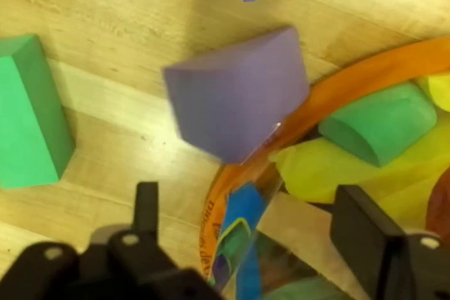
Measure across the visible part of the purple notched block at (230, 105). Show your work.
Real size ≈ 7.2 cm
Endpoints: (177, 123), (307, 81)
Size in the image = √((307 − 177)² + (123 − 81)²) = 137 px
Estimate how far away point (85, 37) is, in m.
0.256
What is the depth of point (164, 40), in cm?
25.3
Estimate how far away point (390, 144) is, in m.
0.204
